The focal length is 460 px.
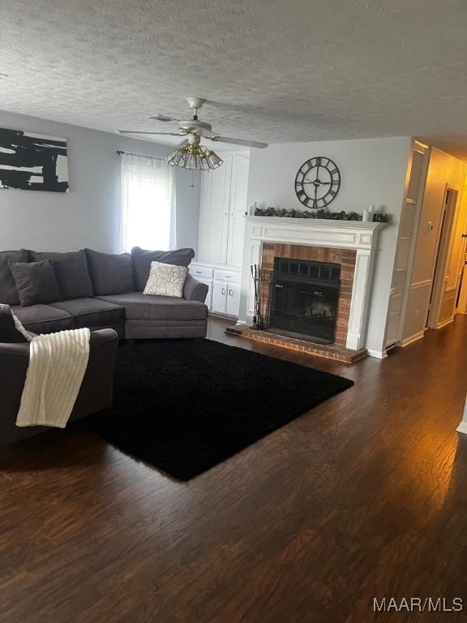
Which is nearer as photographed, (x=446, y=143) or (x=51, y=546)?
(x=51, y=546)

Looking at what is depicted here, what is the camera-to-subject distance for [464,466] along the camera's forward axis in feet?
9.87

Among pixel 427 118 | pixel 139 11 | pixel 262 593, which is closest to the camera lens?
pixel 262 593

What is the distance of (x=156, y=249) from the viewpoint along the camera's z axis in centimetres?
689

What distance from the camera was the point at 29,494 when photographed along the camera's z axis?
7.93 ft

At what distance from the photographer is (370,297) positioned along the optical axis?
5348mm

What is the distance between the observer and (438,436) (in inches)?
134

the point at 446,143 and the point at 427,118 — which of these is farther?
the point at 446,143

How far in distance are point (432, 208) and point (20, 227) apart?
16.4 feet

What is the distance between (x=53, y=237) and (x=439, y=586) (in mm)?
5265

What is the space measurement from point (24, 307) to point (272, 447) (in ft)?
9.54

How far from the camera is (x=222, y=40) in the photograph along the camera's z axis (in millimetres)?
2504

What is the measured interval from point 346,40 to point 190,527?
2.57m

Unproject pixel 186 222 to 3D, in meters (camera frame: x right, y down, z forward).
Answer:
(-0.72, -1.38, 7.17)

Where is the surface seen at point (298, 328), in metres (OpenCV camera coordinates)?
(0.84, 0.22, 5.95)

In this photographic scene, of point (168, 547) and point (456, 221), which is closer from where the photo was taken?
point (168, 547)

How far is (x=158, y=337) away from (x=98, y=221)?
1969 mm

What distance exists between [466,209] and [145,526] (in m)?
6.83

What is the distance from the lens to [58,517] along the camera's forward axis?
225 centimetres

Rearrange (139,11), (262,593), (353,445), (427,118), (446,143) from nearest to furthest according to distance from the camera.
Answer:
1. (262,593)
2. (139,11)
3. (353,445)
4. (427,118)
5. (446,143)

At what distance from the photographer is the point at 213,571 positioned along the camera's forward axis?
1972 mm

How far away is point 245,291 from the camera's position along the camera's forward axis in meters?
6.47

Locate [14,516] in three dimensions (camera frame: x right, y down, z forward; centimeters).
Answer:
(-106, 99, 224)
